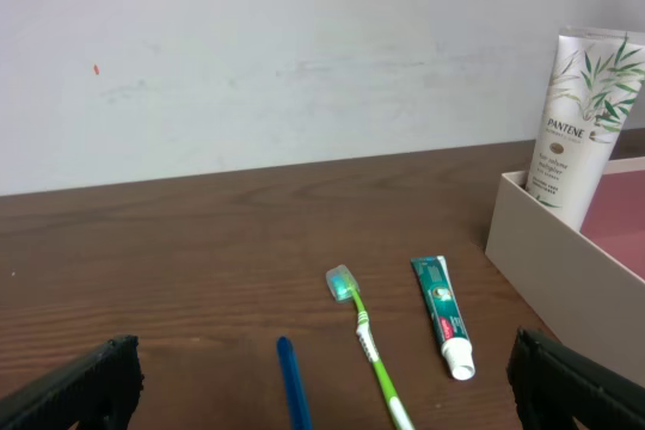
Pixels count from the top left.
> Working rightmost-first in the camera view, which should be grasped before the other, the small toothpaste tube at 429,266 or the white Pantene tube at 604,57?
the white Pantene tube
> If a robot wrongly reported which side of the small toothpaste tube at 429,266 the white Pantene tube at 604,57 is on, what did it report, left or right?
left
